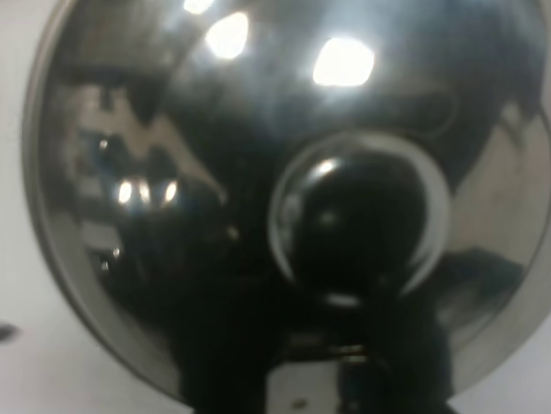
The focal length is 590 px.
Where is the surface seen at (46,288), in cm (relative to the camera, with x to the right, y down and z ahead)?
(-9.4, 3.4, 24.5)

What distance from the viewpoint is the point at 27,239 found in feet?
0.770

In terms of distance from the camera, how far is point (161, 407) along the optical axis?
0.297 meters

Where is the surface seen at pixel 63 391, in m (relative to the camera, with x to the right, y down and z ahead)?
(-0.093, 0.081, 0.264)

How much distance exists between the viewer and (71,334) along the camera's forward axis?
0.257 meters

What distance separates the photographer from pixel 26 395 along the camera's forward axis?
25.4 centimetres

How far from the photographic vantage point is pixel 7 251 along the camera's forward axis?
0.232 metres

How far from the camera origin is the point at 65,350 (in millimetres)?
258

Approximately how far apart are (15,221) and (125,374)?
3.63 inches

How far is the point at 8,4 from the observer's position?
0.674 feet

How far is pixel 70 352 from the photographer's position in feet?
0.853

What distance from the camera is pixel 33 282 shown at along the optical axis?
0.792 ft

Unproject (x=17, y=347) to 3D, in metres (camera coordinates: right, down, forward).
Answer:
(-0.106, 0.058, 0.246)
